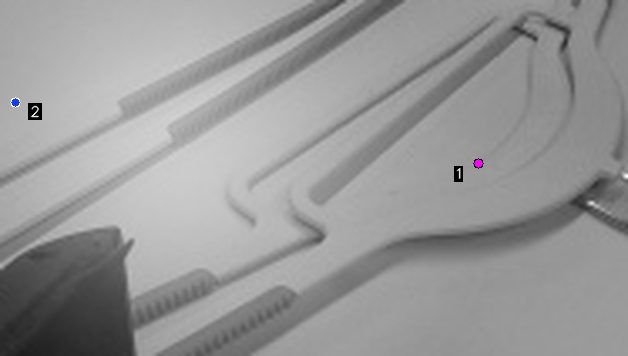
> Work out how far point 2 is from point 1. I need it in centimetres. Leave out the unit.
15.3
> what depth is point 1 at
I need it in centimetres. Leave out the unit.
23.3
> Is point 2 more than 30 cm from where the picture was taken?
No
